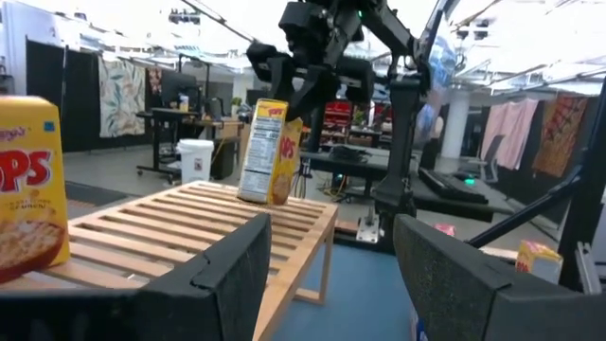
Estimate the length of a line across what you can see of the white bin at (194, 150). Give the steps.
True size ≈ 35.8 cm
Opposite edges: (181, 161), (210, 161)
Size in the image = 210 − 181 = 29 px
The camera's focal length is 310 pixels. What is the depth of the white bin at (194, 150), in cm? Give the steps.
Depth = focal length × true size / size in the image = 310 × 35.8 / 29 = 382.7 cm
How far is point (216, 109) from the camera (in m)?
5.036
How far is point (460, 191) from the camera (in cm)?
106.3
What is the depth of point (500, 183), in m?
4.710
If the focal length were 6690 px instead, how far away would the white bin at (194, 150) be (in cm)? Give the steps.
Depth = focal length × true size / size in the image = 6690 × 35.8 / 29 = 8258.7 cm
